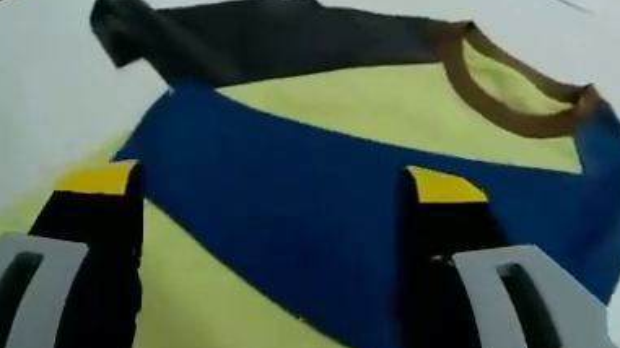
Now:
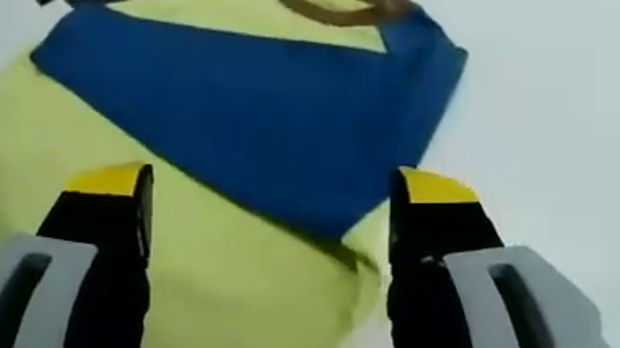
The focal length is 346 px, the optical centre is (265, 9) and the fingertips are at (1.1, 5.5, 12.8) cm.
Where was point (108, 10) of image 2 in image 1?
[221, 98]
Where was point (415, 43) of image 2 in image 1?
[610, 160]
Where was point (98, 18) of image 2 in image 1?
[209, 110]
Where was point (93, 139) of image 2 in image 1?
[217, 289]
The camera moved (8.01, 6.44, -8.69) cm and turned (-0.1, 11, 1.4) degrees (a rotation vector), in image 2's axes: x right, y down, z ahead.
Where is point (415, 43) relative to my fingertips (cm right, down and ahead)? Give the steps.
Match in image 1: (610, 160)
Lens distortion: too large to triangulate
Depth: about 24.9 cm
Right of the camera: about 11.6 cm
Down from the camera: about 2.6 cm
From the fingertips = (right, down, depth) - fingertips = (11.6, 2.6, 24.9) - (1.1, 5.5, 12.8) = (10.5, -2.9, 12.1) cm
Between the fingers? no
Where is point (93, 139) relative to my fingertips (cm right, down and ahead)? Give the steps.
Match in image 1: (217, 289)
Lens distortion: too large to triangulate
Depth: about 21.0 cm
Right of the camera: about -12.1 cm
Down from the camera: about 9.1 cm
From the fingertips = (right, down, depth) - fingertips = (-12.1, 9.1, 21.0) - (1.1, 5.5, 12.8) = (-13.2, 3.6, 8.2) cm
Between the fingers? no
